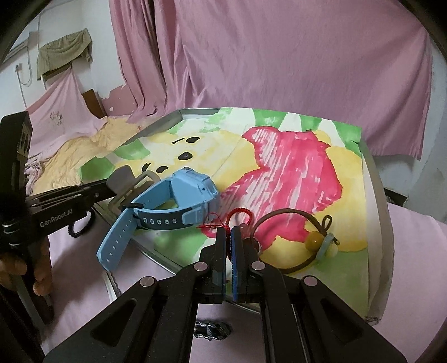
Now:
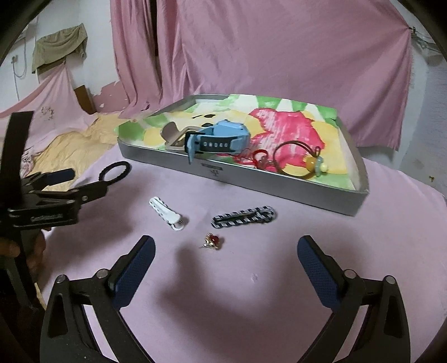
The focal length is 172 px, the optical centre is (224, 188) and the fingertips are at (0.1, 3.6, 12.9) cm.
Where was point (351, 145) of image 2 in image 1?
[377, 188]
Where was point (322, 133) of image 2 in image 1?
[339, 168]
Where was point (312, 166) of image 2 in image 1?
[314, 247]
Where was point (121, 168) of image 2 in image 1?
[86, 219]
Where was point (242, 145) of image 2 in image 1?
[202, 216]
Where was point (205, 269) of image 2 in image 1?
out of view
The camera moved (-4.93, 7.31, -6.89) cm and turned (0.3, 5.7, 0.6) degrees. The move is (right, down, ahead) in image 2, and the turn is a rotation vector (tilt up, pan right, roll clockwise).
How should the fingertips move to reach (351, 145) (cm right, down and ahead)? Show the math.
Match in image 1: (377, 188)
Lens distortion: too large to triangulate
Estimated depth: about 20.1 cm
Right of the camera: about 19.1 cm
Down from the camera: about -6.5 cm
From the fingertips = (right, down, depth) - fingertips = (19.1, -6.5, 20.1) - (0.1, 3.6, 12.9) = (19.0, -10.1, 7.2) cm
Between the fingers? no
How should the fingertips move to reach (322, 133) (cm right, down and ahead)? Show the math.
Match in image 1: (339, 168)
Lens distortion: too large to triangulate
Estimated depth: about 26.5 cm
Right of the camera: about 17.7 cm
Down from the camera: about -9.9 cm
From the fingertips = (right, down, depth) - fingertips = (17.7, -9.9, 26.5) - (0.1, 3.6, 12.9) = (17.6, -13.5, 13.6) cm
Between the fingers? no
